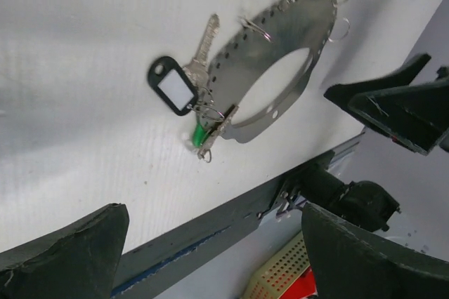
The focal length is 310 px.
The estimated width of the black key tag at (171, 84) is 22 millimeters.
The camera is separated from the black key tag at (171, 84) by 191 millimeters.
